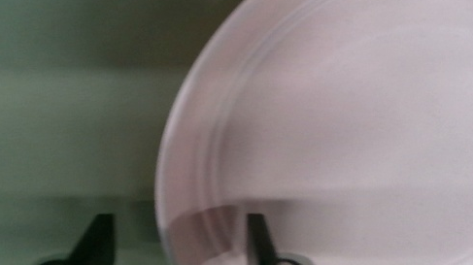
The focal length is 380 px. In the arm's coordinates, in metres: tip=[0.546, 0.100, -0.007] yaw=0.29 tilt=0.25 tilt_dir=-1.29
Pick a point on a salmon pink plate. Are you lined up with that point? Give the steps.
Salmon pink plate: pixel (356, 105)
Where the gripper would land: (179, 232)
Offset right in the picture ≈ 0.069 m
Offset up in the picture ≈ 0.060 m
Picture right, in the arm's axes = (cos(yaw), sin(yaw)) = (cos(0.29), sin(0.29)) = (0.958, 0.286)
Picture up, in the arm's axes = (-sin(yaw), cos(yaw)) = (-0.286, 0.958)
Move = offset right × picture right + offset up × picture up = 0.069 × (0.958, 0.286) + 0.060 × (-0.286, 0.958) = (0.049, 0.077) m
New position = tip + move = (0.546, 0.100) + (0.049, 0.077) = (0.595, 0.177) m
Length of the move = √(0.049² + 0.077²) = 0.091 m
Lined up (within 0.02 m)? 0.091 ≥ 0.02, so no
